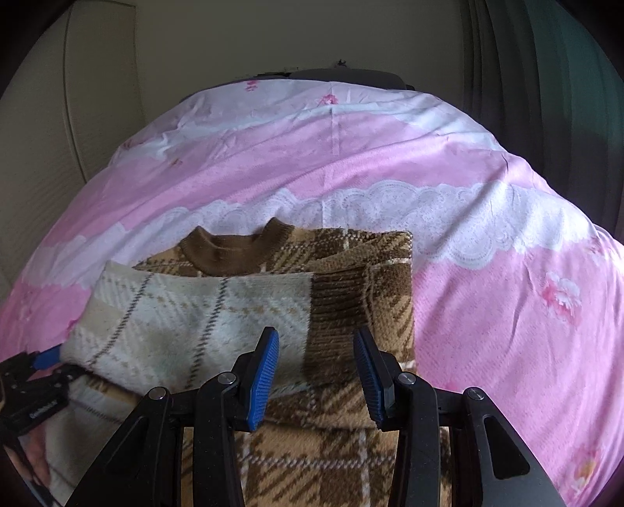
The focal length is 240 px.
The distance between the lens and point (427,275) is 0.21 m.
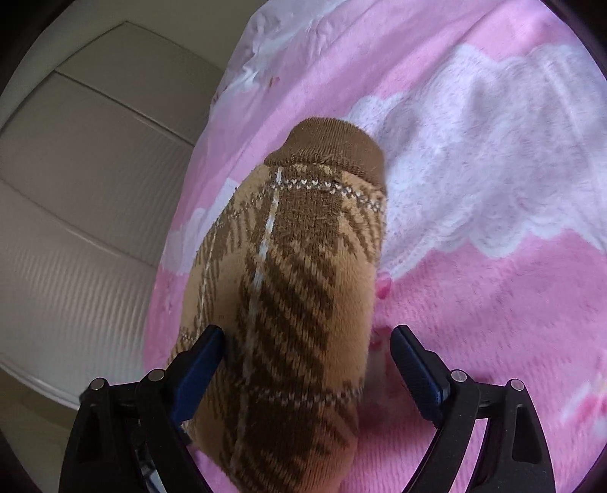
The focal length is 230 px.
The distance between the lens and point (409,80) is 0.10 m.
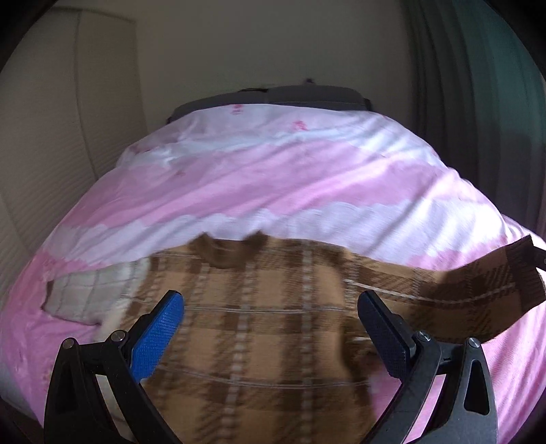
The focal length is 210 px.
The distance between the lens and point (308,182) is 0.44 m.
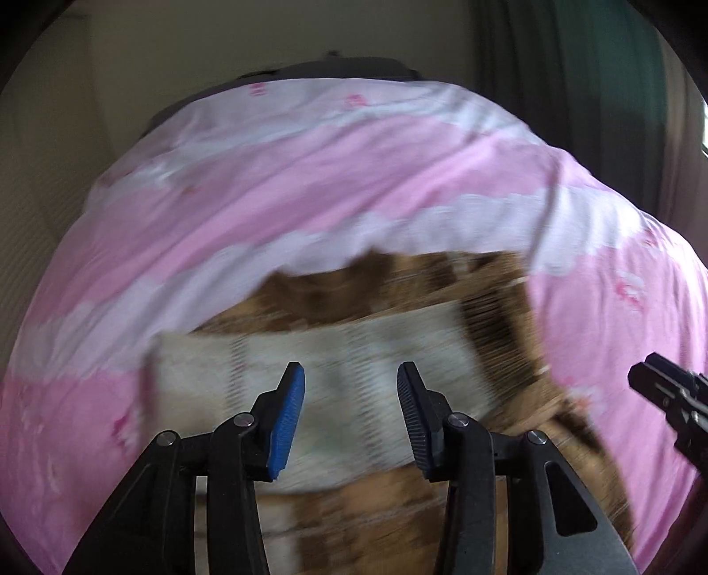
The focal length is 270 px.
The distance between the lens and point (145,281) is 0.27 m.
